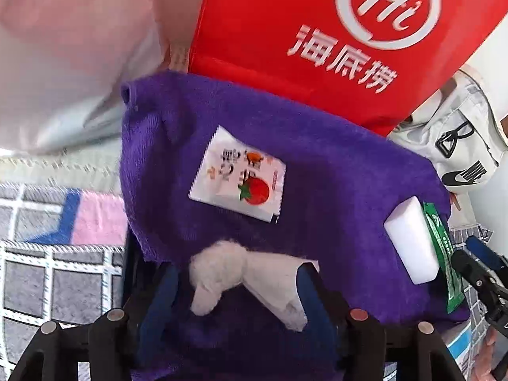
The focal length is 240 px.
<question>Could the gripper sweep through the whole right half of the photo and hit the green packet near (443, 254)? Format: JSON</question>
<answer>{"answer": "yes"}</answer>
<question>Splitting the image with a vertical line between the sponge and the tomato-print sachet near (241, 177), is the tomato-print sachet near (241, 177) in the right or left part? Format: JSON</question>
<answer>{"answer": "left"}</answer>
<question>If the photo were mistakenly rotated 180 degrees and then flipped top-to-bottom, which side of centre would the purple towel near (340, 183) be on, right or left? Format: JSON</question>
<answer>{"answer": "left"}</answer>
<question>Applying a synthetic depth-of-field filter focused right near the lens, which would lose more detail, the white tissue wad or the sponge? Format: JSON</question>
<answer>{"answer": "the sponge"}</answer>
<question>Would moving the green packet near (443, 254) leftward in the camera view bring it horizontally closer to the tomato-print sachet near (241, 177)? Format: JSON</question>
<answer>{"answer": "yes"}</answer>
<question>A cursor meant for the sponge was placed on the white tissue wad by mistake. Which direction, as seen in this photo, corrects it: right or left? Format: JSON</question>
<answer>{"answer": "right"}</answer>
